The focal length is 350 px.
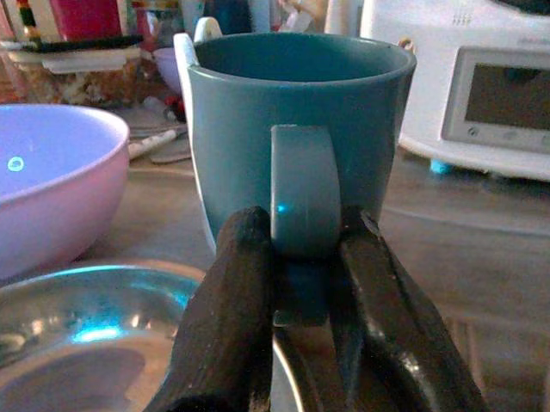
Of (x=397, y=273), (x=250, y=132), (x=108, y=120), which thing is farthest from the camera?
(x=108, y=120)

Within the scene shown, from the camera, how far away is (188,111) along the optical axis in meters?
0.115

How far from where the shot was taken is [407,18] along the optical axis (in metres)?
0.304

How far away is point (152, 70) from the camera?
0.522 metres

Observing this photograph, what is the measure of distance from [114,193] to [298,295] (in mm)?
150

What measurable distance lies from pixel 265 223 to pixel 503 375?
0.137m

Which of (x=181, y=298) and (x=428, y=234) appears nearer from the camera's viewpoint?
(x=181, y=298)

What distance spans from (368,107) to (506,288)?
0.168m

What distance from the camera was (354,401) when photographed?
63 millimetres

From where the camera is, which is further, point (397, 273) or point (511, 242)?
point (511, 242)

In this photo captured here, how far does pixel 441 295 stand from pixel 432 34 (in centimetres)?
22.2

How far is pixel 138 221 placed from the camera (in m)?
0.251

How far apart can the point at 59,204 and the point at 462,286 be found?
214mm

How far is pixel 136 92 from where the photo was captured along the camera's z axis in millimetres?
504

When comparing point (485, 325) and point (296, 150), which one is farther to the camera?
point (485, 325)

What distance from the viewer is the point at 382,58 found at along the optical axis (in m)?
0.143

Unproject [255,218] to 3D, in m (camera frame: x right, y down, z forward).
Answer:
(-0.005, 0.003, 0.082)

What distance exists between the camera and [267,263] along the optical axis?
69 millimetres

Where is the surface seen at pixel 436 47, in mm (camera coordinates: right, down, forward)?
(136, -133, 290)

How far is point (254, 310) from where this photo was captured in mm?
60

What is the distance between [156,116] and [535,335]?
45.2 cm

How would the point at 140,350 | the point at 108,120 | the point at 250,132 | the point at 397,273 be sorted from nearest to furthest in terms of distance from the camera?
the point at 397,273, the point at 250,132, the point at 140,350, the point at 108,120

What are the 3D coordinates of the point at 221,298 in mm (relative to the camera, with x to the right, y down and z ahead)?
(-9, 16, 61)
